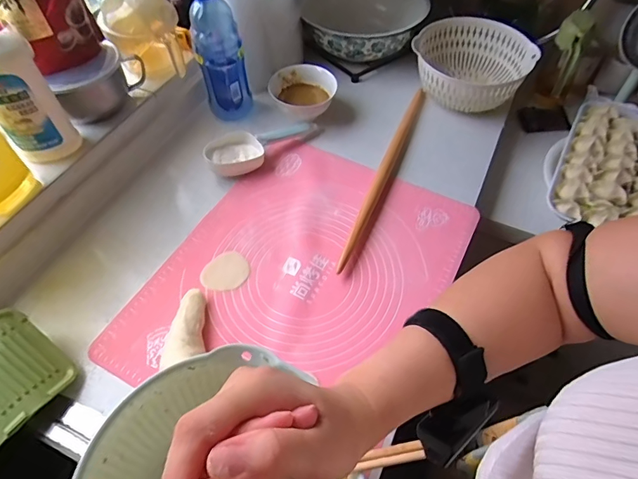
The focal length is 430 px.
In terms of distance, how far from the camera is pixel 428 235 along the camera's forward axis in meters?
0.694

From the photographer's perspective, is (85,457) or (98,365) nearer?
(85,457)

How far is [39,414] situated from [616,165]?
3.145ft

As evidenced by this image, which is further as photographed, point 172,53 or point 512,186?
point 512,186

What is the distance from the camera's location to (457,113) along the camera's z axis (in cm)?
85.9

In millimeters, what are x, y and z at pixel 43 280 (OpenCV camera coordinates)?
(-400, 60, 650)

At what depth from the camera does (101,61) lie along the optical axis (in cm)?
73.6

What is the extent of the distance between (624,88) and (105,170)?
3.448 ft

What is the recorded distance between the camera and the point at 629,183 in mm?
742

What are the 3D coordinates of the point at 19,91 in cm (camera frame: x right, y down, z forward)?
(-39.8, -19.7, 59.6)

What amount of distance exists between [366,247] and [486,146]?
0.341 m

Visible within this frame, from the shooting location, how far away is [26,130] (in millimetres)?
637

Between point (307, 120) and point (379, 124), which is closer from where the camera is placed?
point (307, 120)

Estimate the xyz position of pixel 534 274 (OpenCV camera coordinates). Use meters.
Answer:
(0.166, 0.027, 0.325)

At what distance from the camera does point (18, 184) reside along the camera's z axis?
2.085ft

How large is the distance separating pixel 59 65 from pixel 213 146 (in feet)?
0.825

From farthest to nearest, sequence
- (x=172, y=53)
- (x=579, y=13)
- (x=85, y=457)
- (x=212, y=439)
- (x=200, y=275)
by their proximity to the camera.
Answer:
1. (x=579, y=13)
2. (x=172, y=53)
3. (x=200, y=275)
4. (x=85, y=457)
5. (x=212, y=439)

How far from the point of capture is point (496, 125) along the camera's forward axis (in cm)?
82.8

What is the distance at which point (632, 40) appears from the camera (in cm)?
76.2

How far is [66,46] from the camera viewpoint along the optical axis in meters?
0.666

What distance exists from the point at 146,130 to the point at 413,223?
53.0 cm

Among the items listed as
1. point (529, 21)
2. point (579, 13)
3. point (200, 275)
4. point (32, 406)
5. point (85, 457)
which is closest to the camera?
point (85, 457)

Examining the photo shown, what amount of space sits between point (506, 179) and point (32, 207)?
0.951 m
